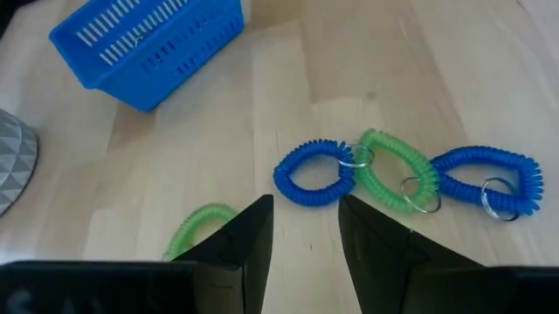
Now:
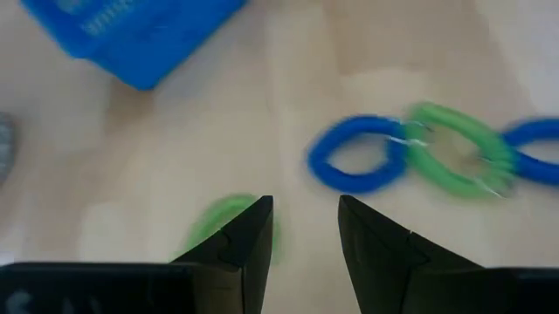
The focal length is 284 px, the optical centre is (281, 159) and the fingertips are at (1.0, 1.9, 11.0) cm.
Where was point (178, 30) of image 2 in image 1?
[177, 61]
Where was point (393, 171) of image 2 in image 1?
[342, 188]
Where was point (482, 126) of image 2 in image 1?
[416, 151]
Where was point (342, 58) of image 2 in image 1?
[313, 87]
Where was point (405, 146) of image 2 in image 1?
[352, 167]
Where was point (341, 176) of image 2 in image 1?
[300, 191]
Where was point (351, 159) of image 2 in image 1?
[308, 176]
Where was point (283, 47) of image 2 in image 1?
[264, 76]
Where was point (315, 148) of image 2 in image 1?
[280, 166]
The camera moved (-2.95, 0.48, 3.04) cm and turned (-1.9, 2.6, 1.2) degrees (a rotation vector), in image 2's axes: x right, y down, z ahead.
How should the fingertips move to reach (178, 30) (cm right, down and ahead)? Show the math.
Match in image 1: (177, 61)
Lens distortion: small
With the camera's turn undone = (177, 61) rotated by (1.9, -2.6, -1.2) degrees = (159, 51)
Disparity in y = 51 - 30 = 21 px
Pixels from centre = 51 - 159 = -108 px
Depth = (focal length * move down - pixels from centre * move ahead) / disparity = (284 * 0.48 - (-108) * 3.04) / 21 = (136.32 - (-328.32)) / 21 = 464.64 / 21 = 22.1 cm
Right of the camera ~ -8.1 cm
Down from the camera ~ -10.2 cm
From the fingertips = (right, down, depth) - fingertips = (-8.1, -10.2, 22.1) - (1.0, 1.9, 11.0) = (-9.1, -12.1, 11.1) cm
Between the fingers? no
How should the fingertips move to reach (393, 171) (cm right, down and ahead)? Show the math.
Match in image 1: (342, 188)
Lens distortion: small
With the camera's turn undone = (342, 188) rotated by (1.9, -2.6, -1.2) degrees = (329, 177)
Disparity in x = 329 - 393 = -64 px
Pixels from centre = 329 - 281 = 48 px
Depth = (focal length * move right - pixels from centre * move ahead) / disparity = (284 * (-2.95) - 48 * 3.04) / (-64) = (-837.8 - 145.92) / (-64) = -983.72 / (-64) = 15.4 cm
Right of the camera = (x - centre x) * depth / focal length = (393 - 281) * 15.4 / 284 = 6.1 cm
Down from the camera = (y - centre y) * depth / focal length = (171 - 159) * 15.4 / 284 = 0.7 cm
From the fingertips = (right, down, depth) - fingertips = (6.1, 0.7, 15.4) - (1.0, 1.9, 11.0) = (5.1, -1.2, 4.4) cm
Between the fingers? no
